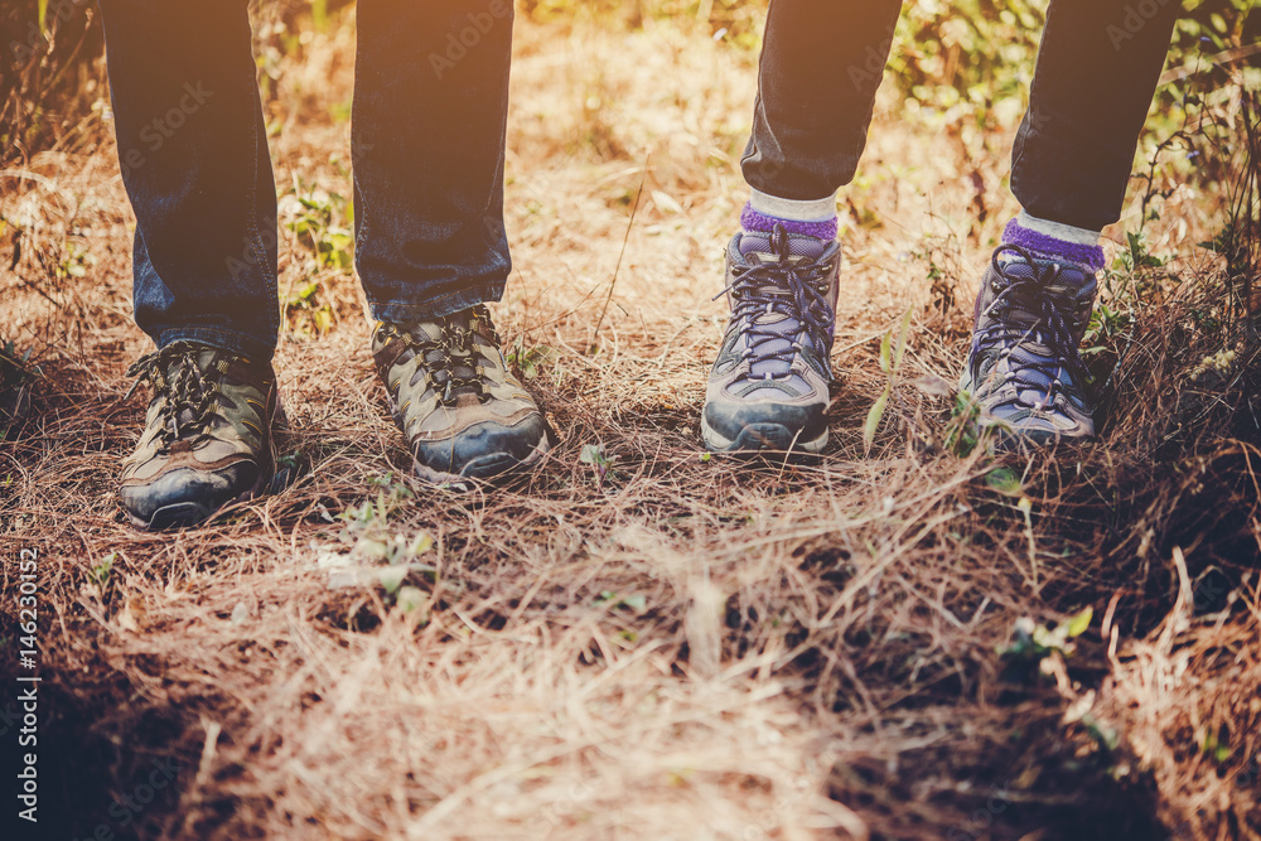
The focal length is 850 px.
Query: Identify whichever of the purple fleece sock located at 790,225 and the spot at pixel 554,685 lies farther from the camera.
A) the purple fleece sock located at 790,225
B) the spot at pixel 554,685
Result: A
Query: Depth to the hiking boot located at 774,346, please.
A) 67 centimetres
B) 107 centimetres
C) 270 centimetres
D) 170 centimetres
Result: A
Query: I'd like the distance from the camera to the white sock cuff located at 795,207.
A) 68 centimetres
B) 147 centimetres
Result: A
Query: Please tell me the depth of the brown hiking boot located at 199,435 as seen from the camera.
A) 35 centimetres
B) 19 centimetres
C) 63 centimetres
Result: C
